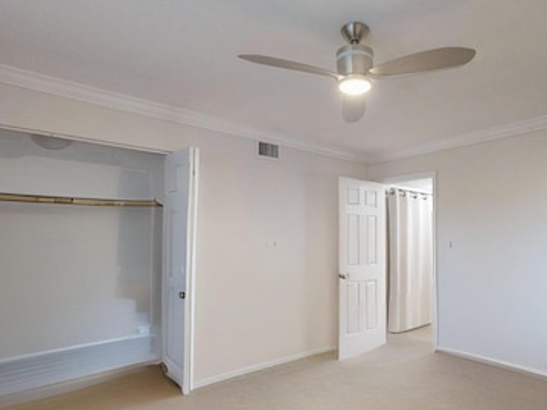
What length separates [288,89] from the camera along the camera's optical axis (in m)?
2.92

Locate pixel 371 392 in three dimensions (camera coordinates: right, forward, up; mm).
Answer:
(882, 3067, -1672)

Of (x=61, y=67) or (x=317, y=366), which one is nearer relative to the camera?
(x=61, y=67)

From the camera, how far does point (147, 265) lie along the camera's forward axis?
16.4ft

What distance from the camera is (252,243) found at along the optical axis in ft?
12.9

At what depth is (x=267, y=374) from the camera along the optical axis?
12.1 ft

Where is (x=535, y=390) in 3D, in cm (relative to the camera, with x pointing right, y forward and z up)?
(234, 282, -167)

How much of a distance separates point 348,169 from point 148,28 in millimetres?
3147

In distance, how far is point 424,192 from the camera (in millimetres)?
5609

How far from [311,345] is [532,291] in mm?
2493

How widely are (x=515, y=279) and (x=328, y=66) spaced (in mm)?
2873

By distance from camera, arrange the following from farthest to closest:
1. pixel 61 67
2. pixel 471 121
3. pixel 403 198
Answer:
pixel 403 198, pixel 471 121, pixel 61 67

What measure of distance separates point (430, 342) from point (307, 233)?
2.23 m

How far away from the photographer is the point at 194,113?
12.1ft

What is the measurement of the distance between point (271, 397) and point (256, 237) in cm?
157

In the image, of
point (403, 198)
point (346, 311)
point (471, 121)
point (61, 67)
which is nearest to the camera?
point (61, 67)

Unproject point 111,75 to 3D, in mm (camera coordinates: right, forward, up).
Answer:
(-1124, 2961, 931)

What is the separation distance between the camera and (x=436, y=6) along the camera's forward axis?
1766 millimetres

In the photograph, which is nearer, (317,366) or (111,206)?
(317,366)

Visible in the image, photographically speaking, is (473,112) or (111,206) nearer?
(473,112)

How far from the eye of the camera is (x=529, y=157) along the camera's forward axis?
333 centimetres

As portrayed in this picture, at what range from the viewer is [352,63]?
77.7 inches

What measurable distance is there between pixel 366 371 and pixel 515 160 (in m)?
2.70
